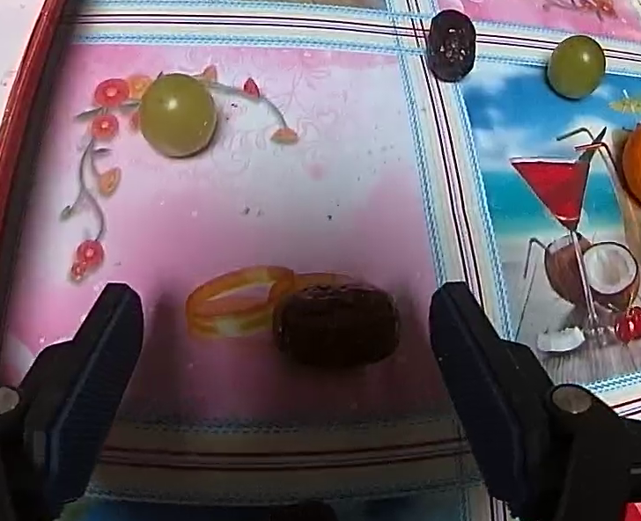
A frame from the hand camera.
pixel x=438, y=227 distance from lens (inches) = 6.6
camera range to pixel x=429, y=377 (inches) = 5.9
pixel x=74, y=236 distance to camera (inches) = 5.8
sensor-to-pixel x=304, y=287 distance (inches) = 6.0
depth reading for pixel x=534, y=246 (inches) = 6.7
